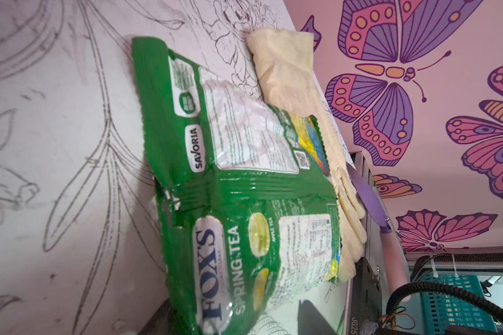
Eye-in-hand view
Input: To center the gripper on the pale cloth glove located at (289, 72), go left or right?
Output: Right for the pale cloth glove located at (289, 72).
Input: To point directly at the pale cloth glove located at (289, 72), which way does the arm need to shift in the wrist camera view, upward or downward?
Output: Shift up.
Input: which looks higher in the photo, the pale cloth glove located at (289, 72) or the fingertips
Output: In the photo, the pale cloth glove located at (289, 72) appears higher than the fingertips.
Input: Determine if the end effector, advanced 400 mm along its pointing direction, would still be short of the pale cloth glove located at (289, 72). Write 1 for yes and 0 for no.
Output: 0
